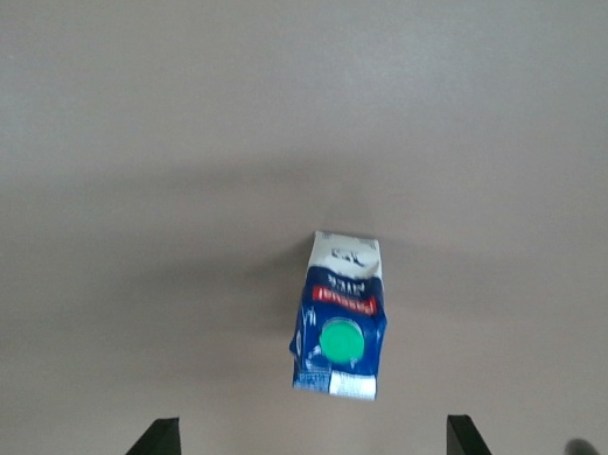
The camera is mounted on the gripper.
Align with the milk located at (341, 323): left or right?
A: left B: right
Answer:
B: right
Tell me how much farther the gripper must advance to line up with the milk located at (341, 323).
A: 5.2 cm B: 2.7 cm C: 9.8 cm D: 18.7 cm
Answer:
D: 18.7 cm
